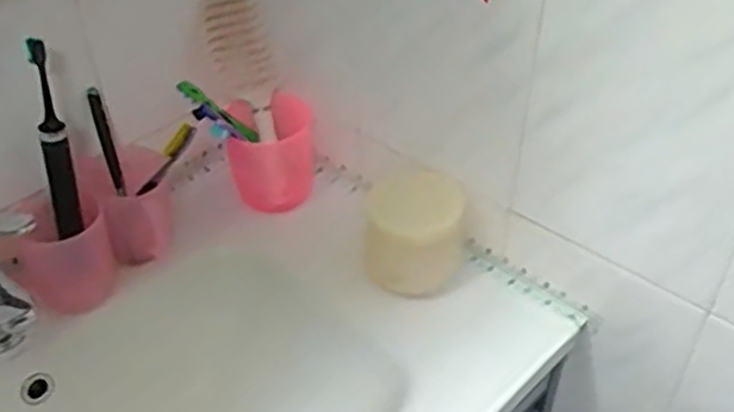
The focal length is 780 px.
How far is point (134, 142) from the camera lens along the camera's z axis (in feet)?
2.82

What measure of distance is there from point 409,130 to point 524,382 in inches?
11.15

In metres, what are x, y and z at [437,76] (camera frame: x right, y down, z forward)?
(0.068, -0.125, 0.765)

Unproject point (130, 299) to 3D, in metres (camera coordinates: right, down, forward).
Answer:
(-0.249, 0.098, 0.808)

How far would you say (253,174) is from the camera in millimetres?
857

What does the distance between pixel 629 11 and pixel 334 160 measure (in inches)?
16.46

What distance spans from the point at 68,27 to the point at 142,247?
0.740 ft

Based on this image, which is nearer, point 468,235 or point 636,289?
point 636,289

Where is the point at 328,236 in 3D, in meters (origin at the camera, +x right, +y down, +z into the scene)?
(-0.044, 0.035, 0.888)

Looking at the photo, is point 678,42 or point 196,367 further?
point 196,367

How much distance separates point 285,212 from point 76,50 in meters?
0.28

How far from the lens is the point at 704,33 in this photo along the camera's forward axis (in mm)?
557

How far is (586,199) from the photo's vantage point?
689mm

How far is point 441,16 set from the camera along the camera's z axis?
717mm

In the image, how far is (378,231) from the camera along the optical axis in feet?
2.52

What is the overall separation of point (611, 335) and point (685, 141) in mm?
229

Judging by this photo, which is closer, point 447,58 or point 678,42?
point 678,42

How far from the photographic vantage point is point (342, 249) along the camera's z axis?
0.88 meters

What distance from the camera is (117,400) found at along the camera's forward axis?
31.28 inches

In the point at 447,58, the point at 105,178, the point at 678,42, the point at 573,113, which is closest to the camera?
the point at 678,42

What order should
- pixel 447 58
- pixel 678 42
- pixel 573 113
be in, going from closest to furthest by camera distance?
pixel 678 42 < pixel 573 113 < pixel 447 58

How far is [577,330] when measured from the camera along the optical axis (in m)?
0.76

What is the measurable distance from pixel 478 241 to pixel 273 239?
231mm
